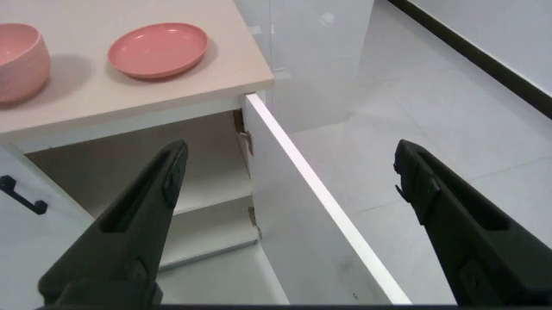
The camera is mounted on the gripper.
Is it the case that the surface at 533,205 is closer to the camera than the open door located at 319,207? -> No
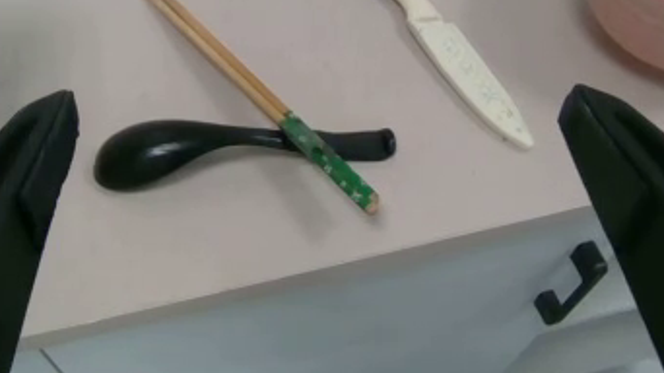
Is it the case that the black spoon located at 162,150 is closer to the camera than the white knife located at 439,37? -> Yes
